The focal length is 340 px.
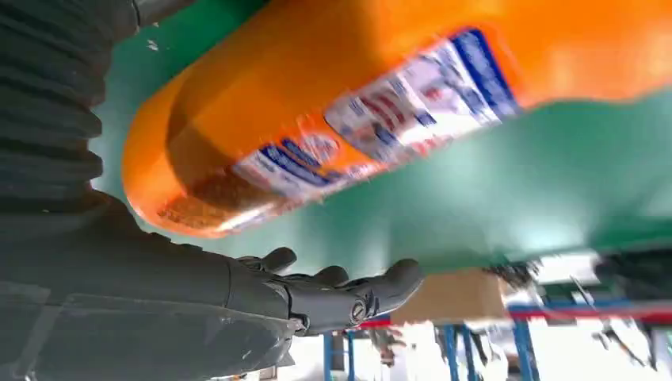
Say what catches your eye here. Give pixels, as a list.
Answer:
- bottle (381, 104)

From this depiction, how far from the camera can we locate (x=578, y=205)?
398 mm

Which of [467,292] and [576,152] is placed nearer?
[576,152]

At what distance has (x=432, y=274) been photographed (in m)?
0.801

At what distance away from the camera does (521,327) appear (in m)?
2.117

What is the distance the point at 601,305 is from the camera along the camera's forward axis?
1871 mm

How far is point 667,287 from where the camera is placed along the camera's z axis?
0.573 m

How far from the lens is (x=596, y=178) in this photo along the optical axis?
319 millimetres

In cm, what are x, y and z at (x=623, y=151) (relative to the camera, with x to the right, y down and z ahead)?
(22.7, -3.3, 26.8)

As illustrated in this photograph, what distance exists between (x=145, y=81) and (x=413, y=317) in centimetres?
75.3

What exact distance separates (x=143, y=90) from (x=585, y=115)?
10.70 inches

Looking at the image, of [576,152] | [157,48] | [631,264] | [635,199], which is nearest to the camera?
[157,48]

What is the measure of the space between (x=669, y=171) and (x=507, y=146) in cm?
17.7

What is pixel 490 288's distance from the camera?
75.9 cm

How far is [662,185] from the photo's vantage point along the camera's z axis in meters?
0.336

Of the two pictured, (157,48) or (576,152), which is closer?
(157,48)

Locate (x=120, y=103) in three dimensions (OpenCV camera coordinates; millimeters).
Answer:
(-130, -54, 204)

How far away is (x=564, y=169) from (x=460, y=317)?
1.743ft
